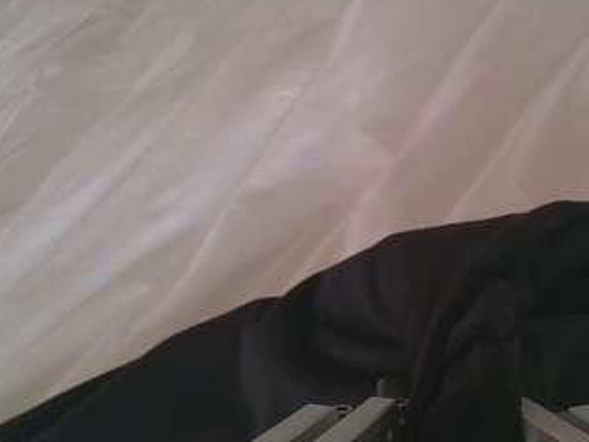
Depth comparison between the point at (x=139, y=345) and the point at (x=270, y=154): which is farther?
[a] the point at (x=139, y=345) [b] the point at (x=270, y=154)
b
Tell me the distance between the point at (x=21, y=369) and the point at (x=60, y=220).
[a] 10.1 inches [b] 6.0 inches
b
What is the depth value of the point at (x=232, y=12)?
[a] 30.7 inches [b] 21.9 inches
a
I want to know how far the point at (x=550, y=137) is from the camera.
[a] 13.8 inches [b] 4.3 inches [c] 7.7 inches
a
Judging by depth only, is the point at (x=60, y=220) nearer to the viewer than the point at (x=490, y=203)?
[a] Yes [b] No
b
I'd like the distance from the camera to the point at (x=21, y=369).
[a] 17.6 inches [b] 153.8 inches [c] 36.3 inches [d] 74.7 inches
a
What's the 3D distance the point at (x=490, y=203) to the point at (x=232, y=12)?
[a] 20.3 inches [b] 11.8 inches
a
In three-dimensional space, how far apart are the point at (x=139, y=345) and the point at (x=270, y=154)?
[a] 3.0 inches [b] 1.3 inches [c] 0.6 inches [d] 6.5 inches
d
